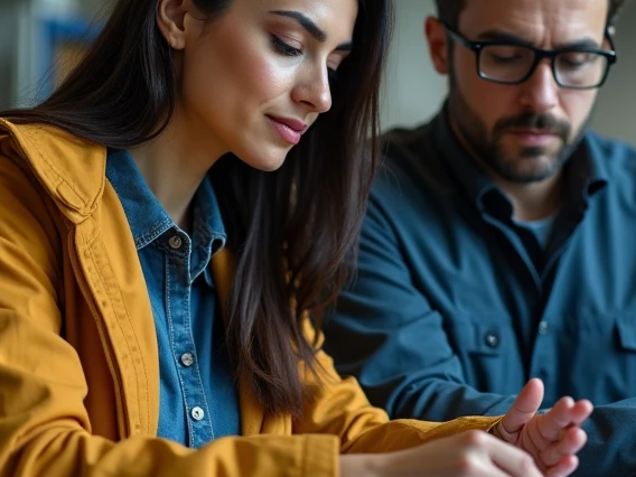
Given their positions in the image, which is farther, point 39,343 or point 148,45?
point 148,45

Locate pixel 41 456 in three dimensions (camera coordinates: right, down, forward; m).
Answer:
(-0.23, 0.18, 1.05)

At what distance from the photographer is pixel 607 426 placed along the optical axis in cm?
149

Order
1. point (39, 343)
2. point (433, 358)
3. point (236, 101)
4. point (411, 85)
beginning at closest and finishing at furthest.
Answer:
point (39, 343)
point (236, 101)
point (433, 358)
point (411, 85)

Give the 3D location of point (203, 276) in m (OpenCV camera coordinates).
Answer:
(-0.14, 0.05, 1.55)

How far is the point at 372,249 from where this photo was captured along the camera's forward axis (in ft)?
6.20

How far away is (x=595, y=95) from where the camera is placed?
2.01 m

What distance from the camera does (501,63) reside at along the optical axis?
1943mm

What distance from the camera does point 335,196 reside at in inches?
65.8

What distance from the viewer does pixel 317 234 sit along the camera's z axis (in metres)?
1.65

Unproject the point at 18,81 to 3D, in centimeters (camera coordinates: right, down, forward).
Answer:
(-116, -61, 496)

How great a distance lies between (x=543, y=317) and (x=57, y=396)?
0.97m

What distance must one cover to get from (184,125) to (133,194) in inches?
4.9

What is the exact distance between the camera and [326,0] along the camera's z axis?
146 cm

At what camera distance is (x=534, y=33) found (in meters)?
1.90

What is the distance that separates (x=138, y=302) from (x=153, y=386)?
0.29 ft

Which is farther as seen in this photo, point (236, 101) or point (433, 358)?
point (433, 358)

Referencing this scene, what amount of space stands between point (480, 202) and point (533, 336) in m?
0.23

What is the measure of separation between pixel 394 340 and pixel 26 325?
72 cm

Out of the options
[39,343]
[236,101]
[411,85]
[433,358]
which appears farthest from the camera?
[411,85]

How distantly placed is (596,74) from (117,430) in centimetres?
102

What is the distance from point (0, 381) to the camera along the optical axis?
110 cm

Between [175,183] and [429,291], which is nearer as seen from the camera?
[175,183]
